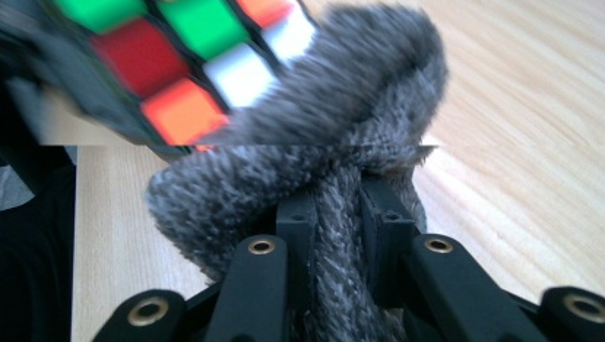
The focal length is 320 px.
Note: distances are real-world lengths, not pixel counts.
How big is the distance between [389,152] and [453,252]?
3.4 centimetres

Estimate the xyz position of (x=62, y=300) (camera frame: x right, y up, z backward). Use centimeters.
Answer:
(-18.1, -9.7, -23.6)

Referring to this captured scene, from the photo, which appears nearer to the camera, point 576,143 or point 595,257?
point 595,257

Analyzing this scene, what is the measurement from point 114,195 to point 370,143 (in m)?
0.189

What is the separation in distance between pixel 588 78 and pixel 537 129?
9.3 cm

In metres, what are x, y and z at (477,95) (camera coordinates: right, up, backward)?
(0.144, 0.062, -0.261)

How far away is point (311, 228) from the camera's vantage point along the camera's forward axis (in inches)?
3.03

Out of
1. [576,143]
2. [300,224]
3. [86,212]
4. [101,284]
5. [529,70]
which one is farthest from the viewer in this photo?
[529,70]

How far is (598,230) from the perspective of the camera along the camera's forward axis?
0.185 meters

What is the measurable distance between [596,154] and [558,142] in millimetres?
23

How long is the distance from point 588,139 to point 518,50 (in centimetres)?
11.7

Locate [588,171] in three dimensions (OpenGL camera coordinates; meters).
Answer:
(0.191, -0.001, -0.211)

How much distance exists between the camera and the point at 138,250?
0.185 m

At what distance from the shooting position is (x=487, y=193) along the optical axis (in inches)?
7.96

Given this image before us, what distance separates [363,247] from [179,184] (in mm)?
50

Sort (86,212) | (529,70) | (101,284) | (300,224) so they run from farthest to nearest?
(529,70), (86,212), (101,284), (300,224)

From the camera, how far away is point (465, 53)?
299 millimetres

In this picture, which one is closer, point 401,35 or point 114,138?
point 401,35

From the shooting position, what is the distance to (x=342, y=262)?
8.0cm

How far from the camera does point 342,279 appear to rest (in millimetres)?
78

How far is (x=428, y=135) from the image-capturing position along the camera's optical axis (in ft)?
0.771

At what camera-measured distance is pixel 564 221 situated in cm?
18.9

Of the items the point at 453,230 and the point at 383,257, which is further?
the point at 453,230
